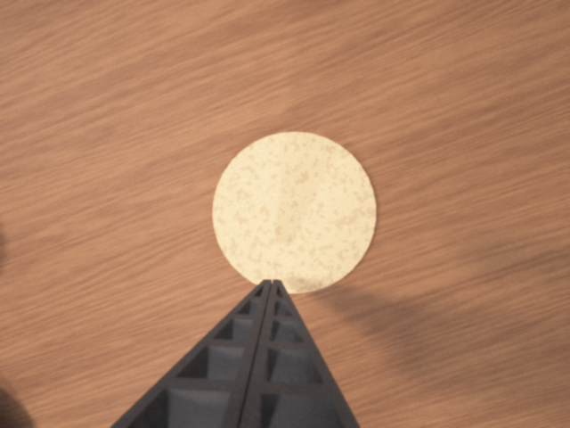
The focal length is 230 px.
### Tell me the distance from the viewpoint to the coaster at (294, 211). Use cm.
14.2 cm

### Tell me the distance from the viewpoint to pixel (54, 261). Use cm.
15.2 cm

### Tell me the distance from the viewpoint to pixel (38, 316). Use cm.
15.8 cm

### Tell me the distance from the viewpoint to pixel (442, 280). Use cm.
15.2 cm

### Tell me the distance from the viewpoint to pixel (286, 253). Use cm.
14.6 cm

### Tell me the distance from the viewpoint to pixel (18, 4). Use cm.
13.0 cm

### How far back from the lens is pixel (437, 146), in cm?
14.0 cm

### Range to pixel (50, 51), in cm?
13.3 cm

